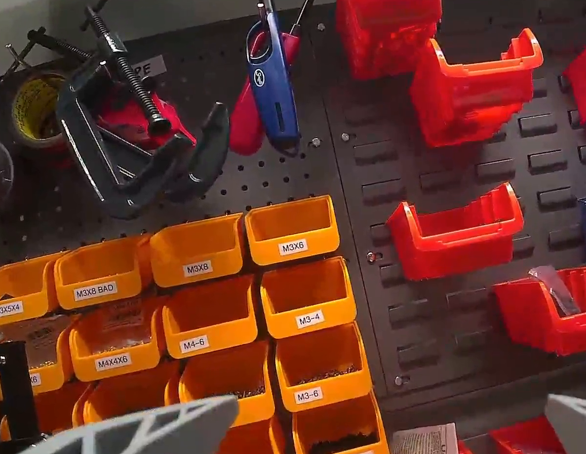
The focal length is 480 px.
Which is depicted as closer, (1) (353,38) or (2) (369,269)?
(1) (353,38)

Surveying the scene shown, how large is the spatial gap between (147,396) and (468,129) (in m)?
0.450

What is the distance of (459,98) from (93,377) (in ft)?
1.498

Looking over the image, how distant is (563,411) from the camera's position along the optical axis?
0.293ft

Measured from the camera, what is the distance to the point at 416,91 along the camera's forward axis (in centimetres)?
54.7

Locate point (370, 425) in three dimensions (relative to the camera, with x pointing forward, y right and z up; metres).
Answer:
(0.488, 0.079, -0.214)

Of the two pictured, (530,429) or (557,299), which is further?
(530,429)

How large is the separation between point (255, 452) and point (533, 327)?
312 millimetres

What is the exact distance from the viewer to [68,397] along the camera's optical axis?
1.661 ft

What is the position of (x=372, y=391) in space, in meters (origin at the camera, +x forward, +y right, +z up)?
(0.495, 0.082, -0.178)

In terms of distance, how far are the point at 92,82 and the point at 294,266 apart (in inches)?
10.83

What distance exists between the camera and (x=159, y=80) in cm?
62.2

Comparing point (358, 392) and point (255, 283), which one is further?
point (255, 283)

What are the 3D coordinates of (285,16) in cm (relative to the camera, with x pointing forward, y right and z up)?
(63.9, -1.4, 27.8)

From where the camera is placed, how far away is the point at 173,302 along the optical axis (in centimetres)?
52.0

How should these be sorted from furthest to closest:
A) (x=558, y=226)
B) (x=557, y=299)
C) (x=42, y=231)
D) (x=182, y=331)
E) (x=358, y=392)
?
(x=42, y=231) > (x=558, y=226) > (x=182, y=331) > (x=358, y=392) > (x=557, y=299)

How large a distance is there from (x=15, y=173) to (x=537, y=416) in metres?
0.665

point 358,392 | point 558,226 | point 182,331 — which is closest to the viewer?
point 358,392

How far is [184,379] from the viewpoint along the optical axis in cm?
49.4

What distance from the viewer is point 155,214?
59.5cm

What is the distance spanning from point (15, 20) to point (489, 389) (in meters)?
0.918

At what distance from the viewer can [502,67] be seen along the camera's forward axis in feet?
1.389

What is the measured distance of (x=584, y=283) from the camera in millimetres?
466
